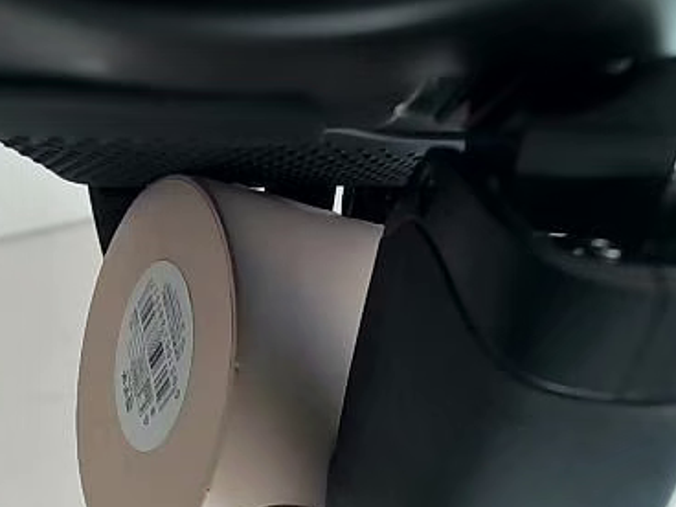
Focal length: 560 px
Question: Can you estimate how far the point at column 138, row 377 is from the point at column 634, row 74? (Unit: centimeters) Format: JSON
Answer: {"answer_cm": 8}

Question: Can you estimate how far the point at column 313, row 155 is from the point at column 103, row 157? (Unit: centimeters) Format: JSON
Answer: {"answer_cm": 3}

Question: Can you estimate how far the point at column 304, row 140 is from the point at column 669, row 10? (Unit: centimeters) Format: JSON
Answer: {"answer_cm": 4}

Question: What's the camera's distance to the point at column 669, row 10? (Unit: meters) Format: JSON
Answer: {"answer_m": 0.05}

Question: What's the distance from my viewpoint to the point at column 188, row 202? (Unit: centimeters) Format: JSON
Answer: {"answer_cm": 9}

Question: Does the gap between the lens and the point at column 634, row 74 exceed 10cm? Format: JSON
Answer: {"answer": false}

